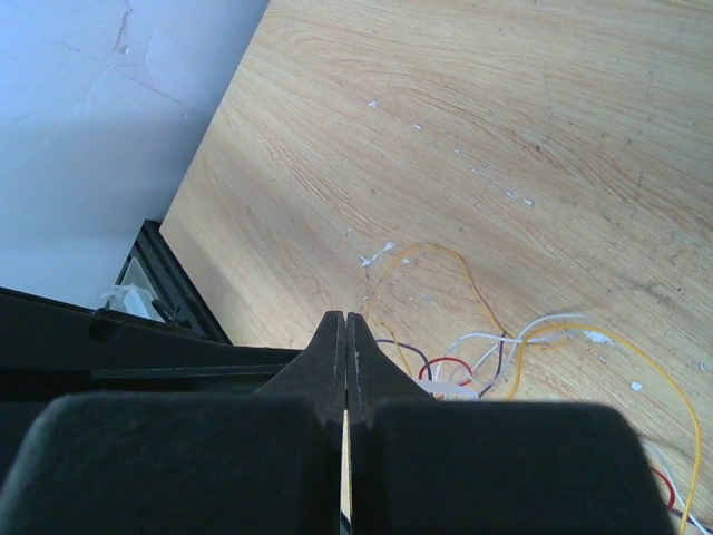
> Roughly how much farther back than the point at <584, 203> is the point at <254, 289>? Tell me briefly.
Estimated 215mm.
